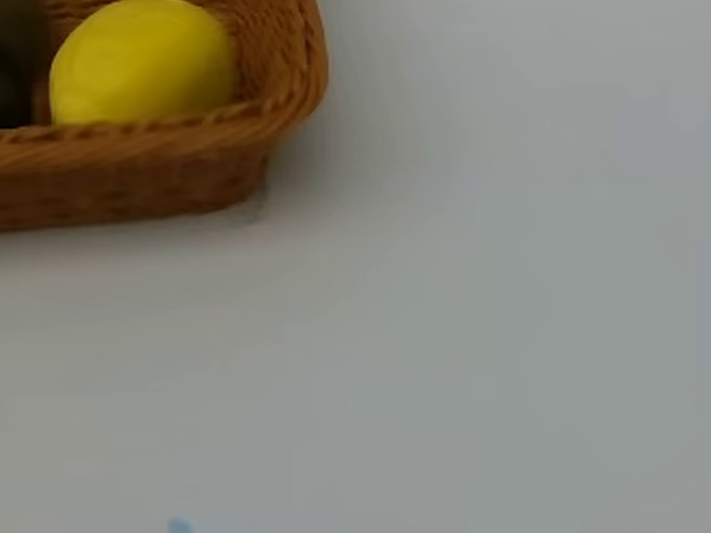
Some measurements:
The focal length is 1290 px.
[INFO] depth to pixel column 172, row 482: 46.0 cm
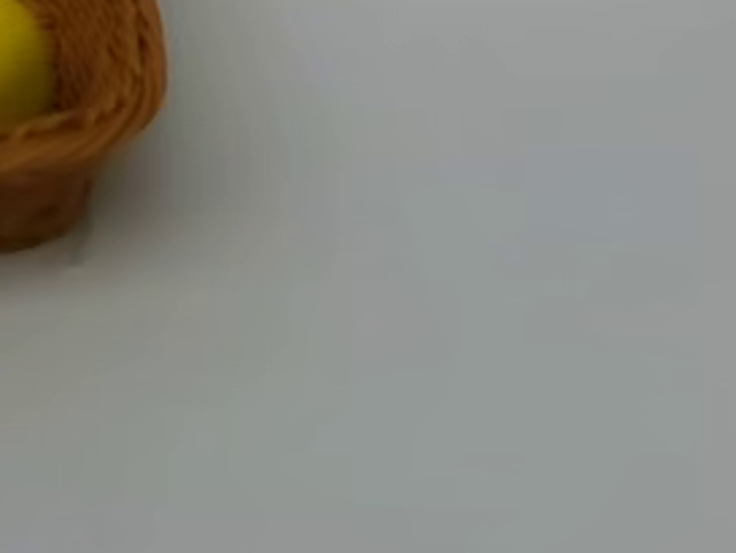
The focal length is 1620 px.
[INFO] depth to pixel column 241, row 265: 55.3 cm
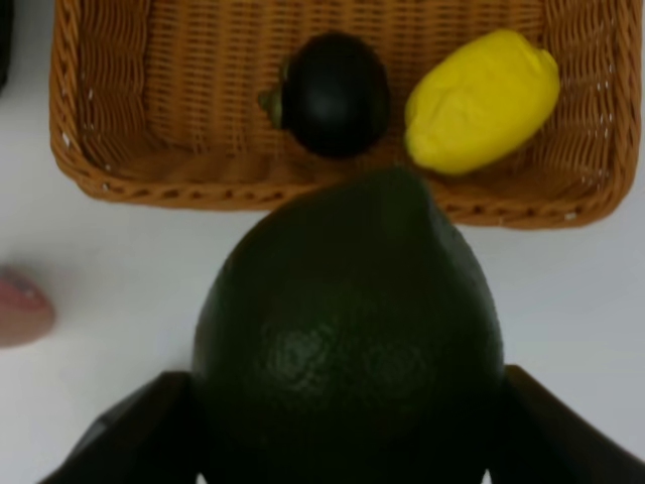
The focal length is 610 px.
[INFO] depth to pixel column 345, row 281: 9.0 cm
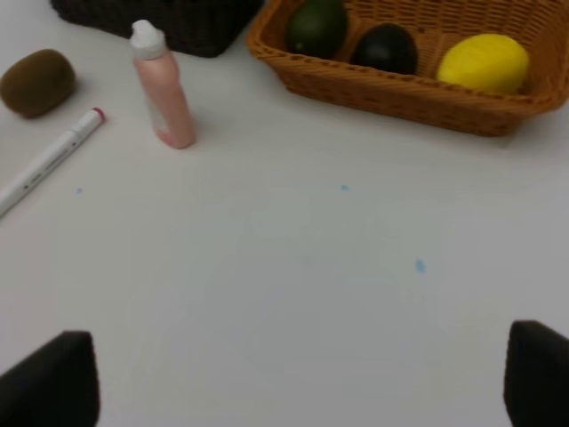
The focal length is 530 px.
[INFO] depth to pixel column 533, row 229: 44.5 cm
